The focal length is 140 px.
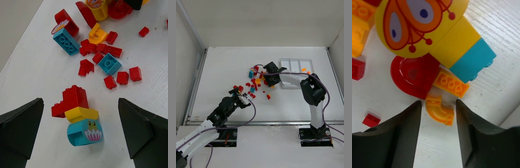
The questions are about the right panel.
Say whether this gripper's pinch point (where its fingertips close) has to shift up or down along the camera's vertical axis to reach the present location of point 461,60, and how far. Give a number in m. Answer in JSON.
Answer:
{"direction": "up", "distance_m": 0.037}

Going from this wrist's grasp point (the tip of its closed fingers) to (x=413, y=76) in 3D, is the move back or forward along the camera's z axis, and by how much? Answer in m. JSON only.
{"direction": "back", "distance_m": 0.019}

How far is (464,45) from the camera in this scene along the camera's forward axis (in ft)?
0.301

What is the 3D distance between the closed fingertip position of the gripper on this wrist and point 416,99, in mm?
24

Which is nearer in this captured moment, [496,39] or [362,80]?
[496,39]

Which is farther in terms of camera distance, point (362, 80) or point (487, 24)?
point (362, 80)

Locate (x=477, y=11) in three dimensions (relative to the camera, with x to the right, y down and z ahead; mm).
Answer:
(34, -60, 113)

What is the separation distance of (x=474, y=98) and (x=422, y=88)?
59 millimetres

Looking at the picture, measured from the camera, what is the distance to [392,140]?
2.77 inches

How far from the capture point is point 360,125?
168mm

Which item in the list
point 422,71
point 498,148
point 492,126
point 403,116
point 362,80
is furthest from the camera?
point 362,80

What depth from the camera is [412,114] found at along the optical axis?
113 millimetres

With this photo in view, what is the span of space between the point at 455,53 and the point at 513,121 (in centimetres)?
10.3

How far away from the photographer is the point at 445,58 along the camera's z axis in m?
0.096

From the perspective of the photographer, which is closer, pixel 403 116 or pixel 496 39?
pixel 403 116

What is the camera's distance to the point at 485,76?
0.136 meters

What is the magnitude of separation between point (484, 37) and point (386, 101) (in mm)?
118

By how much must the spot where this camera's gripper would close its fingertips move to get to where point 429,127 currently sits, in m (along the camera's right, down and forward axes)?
(-0.010, 0.031, 0.016)

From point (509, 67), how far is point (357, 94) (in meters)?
0.159

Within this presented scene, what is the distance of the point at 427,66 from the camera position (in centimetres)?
11.9

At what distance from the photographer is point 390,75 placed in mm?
140

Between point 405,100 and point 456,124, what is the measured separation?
66mm

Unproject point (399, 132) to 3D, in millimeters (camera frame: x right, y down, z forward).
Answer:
(-21, 28, 81)

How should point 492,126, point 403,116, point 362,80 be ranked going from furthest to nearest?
point 362,80 > point 403,116 > point 492,126

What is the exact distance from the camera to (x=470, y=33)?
88 millimetres

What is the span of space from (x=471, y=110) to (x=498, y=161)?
4.28 inches

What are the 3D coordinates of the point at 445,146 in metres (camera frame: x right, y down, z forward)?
(0.013, 0.082, 0.178)
